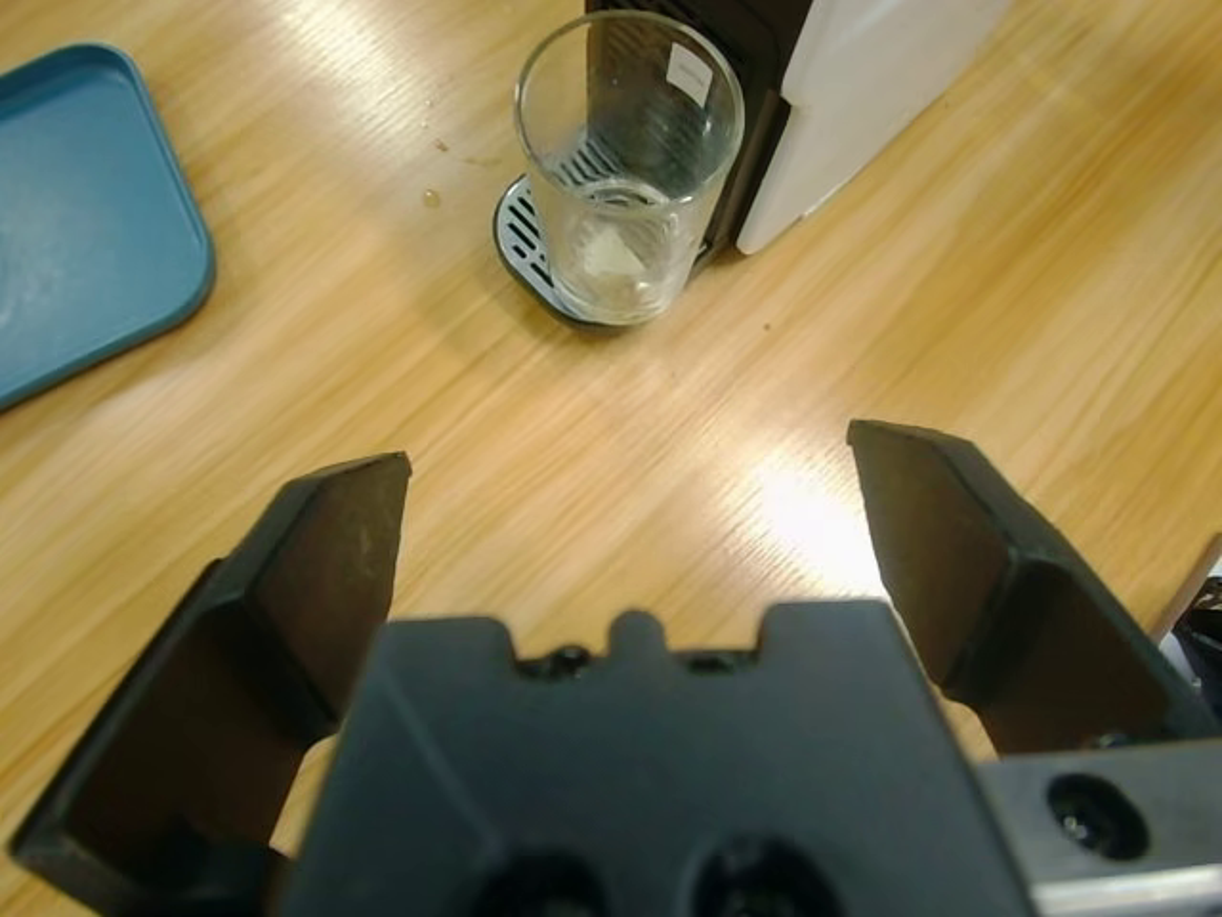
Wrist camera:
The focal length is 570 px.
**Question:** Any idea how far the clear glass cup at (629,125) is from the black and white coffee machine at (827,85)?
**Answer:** Around 7.8cm.

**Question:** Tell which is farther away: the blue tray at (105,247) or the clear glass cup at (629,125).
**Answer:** That would be the blue tray.

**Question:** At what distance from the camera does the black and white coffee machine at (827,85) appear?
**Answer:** I'd estimate 18.6cm.

